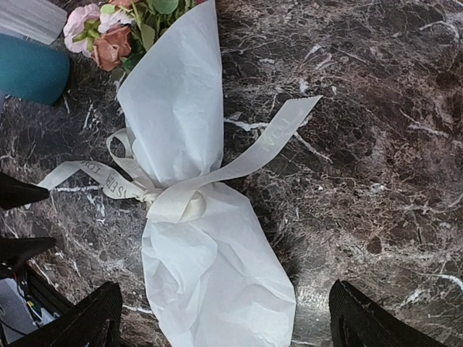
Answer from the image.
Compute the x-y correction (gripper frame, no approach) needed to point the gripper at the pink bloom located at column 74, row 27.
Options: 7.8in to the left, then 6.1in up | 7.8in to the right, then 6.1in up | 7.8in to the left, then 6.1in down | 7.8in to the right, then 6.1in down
7.8in to the left, then 6.1in up
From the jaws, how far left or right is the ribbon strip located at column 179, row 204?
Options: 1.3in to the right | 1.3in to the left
1.3in to the left
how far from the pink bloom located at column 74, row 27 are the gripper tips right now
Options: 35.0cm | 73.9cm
35.0cm
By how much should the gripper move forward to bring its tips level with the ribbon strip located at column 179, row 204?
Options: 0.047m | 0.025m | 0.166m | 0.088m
0.088m
